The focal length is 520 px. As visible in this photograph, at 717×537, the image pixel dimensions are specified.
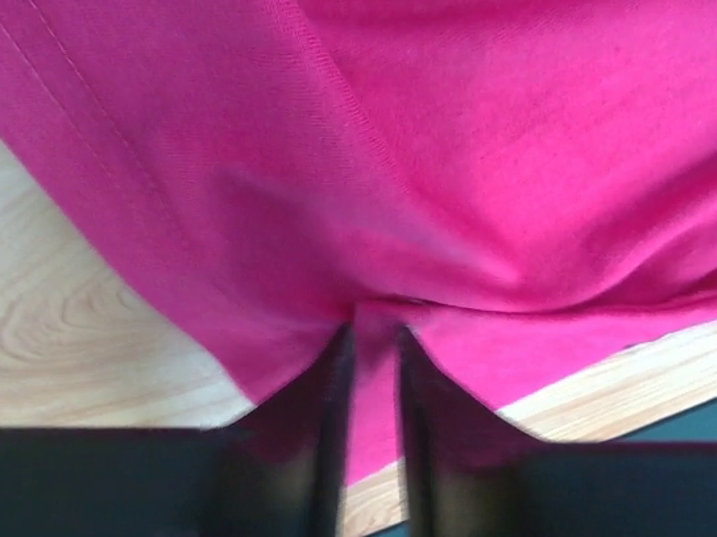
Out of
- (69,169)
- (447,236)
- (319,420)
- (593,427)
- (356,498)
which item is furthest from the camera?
(593,427)

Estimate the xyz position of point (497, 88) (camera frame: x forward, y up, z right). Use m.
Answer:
(0.114, 0.040, 0.031)

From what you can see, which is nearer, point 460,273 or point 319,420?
point 319,420

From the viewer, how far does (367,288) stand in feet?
0.45

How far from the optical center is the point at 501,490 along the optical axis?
0.122 ft

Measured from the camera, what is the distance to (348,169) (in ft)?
0.37

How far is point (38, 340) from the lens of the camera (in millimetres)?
127

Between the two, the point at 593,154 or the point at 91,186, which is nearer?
the point at 91,186

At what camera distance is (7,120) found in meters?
0.10

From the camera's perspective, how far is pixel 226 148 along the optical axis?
0.354ft

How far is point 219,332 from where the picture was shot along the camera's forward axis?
5.34 inches

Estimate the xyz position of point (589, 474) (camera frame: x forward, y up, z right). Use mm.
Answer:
(31, -13, 14)

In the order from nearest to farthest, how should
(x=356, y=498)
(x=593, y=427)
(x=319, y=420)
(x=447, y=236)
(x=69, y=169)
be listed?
1. (x=319, y=420)
2. (x=69, y=169)
3. (x=447, y=236)
4. (x=356, y=498)
5. (x=593, y=427)

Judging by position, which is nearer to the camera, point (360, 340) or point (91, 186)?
point (91, 186)

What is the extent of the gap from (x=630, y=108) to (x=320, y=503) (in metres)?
0.12

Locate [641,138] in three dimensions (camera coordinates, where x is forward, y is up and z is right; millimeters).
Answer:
(133, 35, 75)

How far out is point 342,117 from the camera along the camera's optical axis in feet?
0.35

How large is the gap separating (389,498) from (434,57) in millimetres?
182

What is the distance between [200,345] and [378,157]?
0.07 meters

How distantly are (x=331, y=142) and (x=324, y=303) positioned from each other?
0.152 ft

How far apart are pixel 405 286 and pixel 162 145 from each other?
6.8 centimetres

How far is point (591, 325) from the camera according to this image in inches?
6.48

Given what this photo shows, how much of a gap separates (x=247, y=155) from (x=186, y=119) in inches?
0.54
